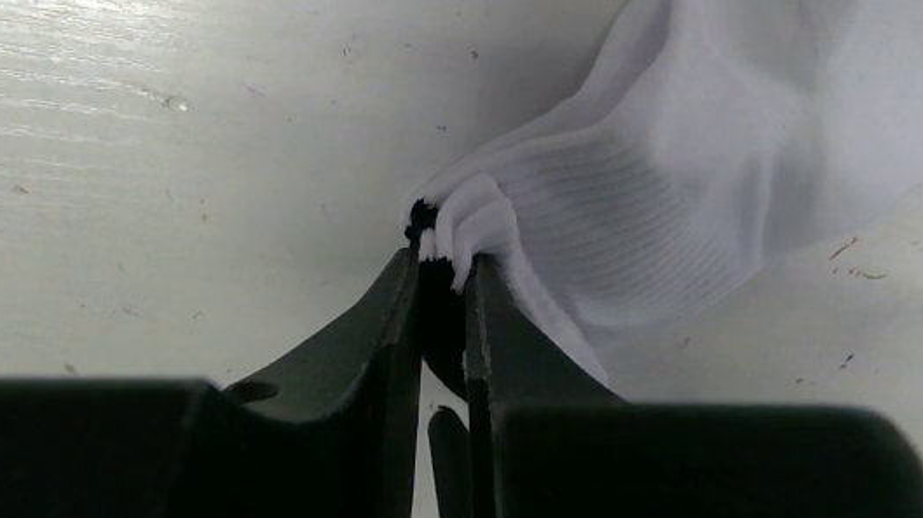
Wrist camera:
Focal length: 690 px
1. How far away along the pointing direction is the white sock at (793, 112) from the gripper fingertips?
0.034 metres
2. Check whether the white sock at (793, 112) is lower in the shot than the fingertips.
no
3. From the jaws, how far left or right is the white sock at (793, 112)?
0.080 metres to the right
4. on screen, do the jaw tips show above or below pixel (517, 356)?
above
